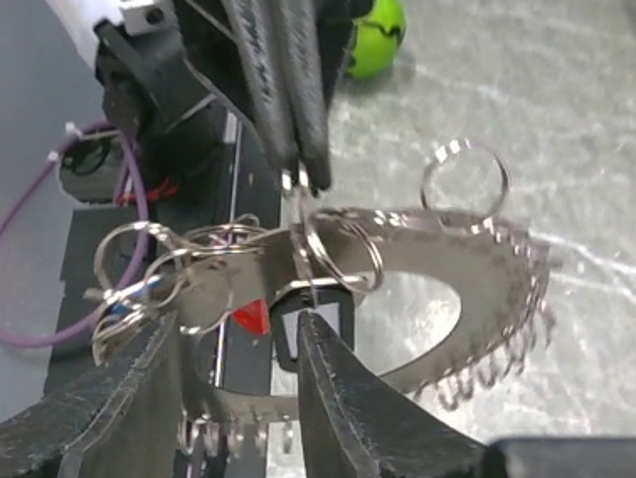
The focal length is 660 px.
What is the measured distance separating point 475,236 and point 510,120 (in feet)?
1.43

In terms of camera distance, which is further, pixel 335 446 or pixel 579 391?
pixel 579 391

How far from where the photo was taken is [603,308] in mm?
469

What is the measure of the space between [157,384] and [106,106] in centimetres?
37.5

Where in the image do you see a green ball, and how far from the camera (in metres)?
(382,29), 0.537 metres

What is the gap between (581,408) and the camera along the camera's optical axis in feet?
1.42

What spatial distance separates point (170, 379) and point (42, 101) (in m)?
0.53

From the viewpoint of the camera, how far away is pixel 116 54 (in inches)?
15.99

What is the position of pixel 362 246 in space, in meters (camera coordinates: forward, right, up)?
(0.156, 0.010, -0.002)

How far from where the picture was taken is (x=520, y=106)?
0.57 metres

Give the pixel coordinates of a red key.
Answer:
[251, 317]

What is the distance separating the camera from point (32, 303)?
1.557 ft

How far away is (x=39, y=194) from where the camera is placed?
52.9 centimetres

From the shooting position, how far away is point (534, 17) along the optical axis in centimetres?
63.0

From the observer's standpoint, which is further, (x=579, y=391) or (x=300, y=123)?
(x=579, y=391)

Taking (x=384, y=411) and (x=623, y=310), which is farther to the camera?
(x=623, y=310)

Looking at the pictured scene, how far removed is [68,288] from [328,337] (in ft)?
1.32

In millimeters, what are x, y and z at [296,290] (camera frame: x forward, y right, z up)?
(155, -5, -12)

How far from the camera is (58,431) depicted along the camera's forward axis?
0.08 meters
